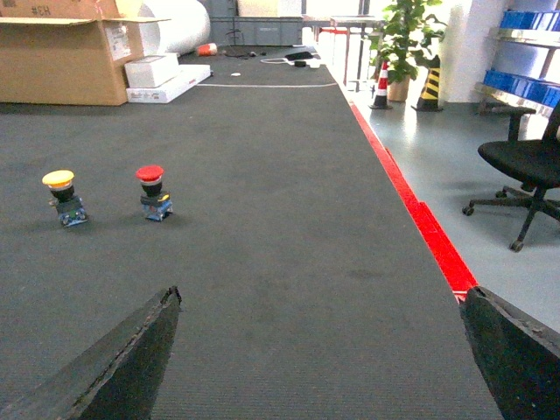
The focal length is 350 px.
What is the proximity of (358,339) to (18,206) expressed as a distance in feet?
1.875

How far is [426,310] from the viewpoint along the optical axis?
0.391 meters

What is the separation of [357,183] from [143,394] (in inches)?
24.90

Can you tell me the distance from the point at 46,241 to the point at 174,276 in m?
0.210

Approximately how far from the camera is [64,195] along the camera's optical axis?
0.501 m

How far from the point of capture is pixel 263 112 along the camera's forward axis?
3.604 feet

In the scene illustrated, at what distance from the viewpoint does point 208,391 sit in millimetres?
307

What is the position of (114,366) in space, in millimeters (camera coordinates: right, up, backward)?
(-34, -29, -69)

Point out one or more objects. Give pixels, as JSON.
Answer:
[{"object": "potted plant", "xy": [404, 35]}, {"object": "office chair", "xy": [524, 167]}]

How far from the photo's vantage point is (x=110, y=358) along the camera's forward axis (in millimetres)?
70

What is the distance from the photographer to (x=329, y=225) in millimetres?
542

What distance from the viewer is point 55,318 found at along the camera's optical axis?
374 mm

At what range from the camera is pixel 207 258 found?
463mm

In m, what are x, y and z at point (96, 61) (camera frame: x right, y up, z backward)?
(-0.576, 0.480, -1.073)

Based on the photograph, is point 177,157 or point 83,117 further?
point 83,117

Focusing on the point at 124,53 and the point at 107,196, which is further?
the point at 124,53

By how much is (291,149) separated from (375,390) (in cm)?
61.5

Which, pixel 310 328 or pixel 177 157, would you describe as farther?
pixel 177 157
